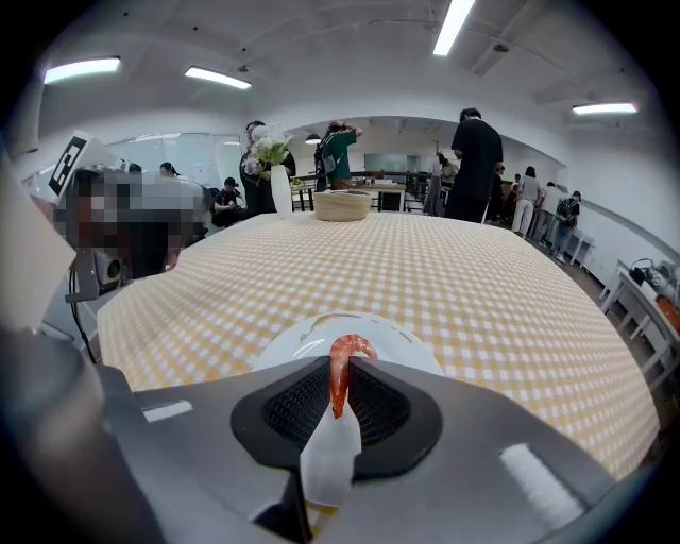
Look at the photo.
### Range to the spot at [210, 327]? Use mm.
166

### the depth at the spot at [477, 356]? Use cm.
11.9

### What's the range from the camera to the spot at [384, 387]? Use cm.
7.4

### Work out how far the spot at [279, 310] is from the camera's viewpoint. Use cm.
19.1

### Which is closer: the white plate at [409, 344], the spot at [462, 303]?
white plate at [409, 344]

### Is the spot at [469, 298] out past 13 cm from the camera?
Yes.

